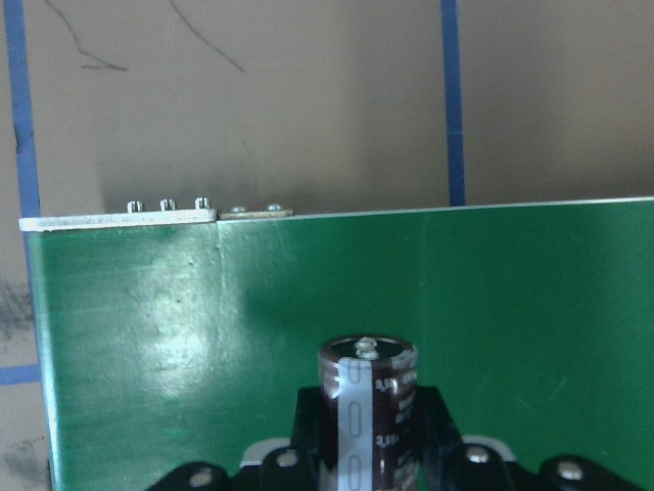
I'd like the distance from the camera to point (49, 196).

About 26.1 cm.

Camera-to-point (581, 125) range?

About 28.9 cm.

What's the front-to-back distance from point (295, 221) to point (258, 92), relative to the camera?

About 6.5 cm.

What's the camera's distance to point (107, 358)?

About 20.1 cm.

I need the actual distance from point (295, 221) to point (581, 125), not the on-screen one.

About 19.9 cm.

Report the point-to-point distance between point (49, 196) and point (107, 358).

About 11.4 cm.

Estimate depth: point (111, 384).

About 20.2 cm.

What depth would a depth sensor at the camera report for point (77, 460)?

About 20.2 cm.

